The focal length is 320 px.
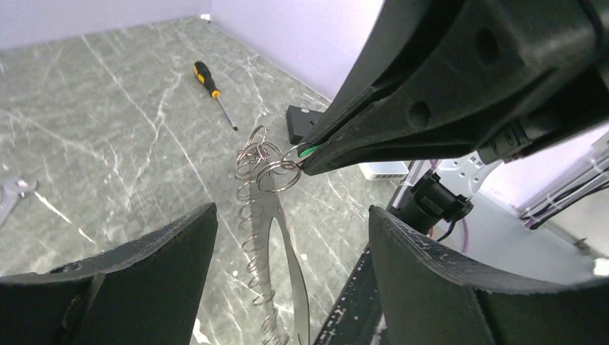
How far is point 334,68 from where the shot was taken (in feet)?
2.710

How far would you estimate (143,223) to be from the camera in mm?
427

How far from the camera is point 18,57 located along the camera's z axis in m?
0.549

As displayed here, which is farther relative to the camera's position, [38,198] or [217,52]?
[217,52]

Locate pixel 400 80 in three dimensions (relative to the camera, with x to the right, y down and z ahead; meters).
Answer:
(0.032, -0.031, 0.107)

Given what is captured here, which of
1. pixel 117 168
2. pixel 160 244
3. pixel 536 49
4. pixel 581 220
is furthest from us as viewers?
pixel 581 220

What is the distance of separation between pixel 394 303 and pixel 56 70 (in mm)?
691

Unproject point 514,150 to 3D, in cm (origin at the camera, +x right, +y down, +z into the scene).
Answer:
(7.4, -0.8, 11.0)

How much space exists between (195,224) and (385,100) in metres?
0.081

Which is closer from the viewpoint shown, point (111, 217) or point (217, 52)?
point (111, 217)

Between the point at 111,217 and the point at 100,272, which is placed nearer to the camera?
the point at 100,272

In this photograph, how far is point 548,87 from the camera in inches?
2.92

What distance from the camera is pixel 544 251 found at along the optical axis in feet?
2.267

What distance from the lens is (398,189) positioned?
2.180 ft

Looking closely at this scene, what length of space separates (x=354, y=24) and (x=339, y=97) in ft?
2.297

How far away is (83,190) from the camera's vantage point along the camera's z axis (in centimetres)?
43.0

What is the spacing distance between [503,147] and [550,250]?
77.3 cm

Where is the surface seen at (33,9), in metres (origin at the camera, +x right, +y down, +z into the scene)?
(-0.481, -0.289, 0.562)

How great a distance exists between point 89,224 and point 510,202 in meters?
0.860

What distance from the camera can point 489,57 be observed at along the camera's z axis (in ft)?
0.222

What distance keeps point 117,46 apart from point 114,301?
29.71 inches

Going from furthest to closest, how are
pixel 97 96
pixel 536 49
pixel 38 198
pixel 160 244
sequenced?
pixel 97 96 > pixel 38 198 > pixel 160 244 > pixel 536 49

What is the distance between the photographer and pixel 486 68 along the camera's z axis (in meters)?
0.069
